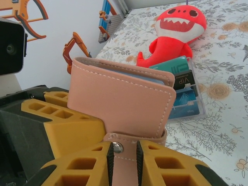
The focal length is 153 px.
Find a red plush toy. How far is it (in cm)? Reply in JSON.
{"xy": [176, 33], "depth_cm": 37.9}
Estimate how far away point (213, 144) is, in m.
0.279
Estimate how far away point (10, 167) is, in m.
0.119
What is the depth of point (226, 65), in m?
0.346
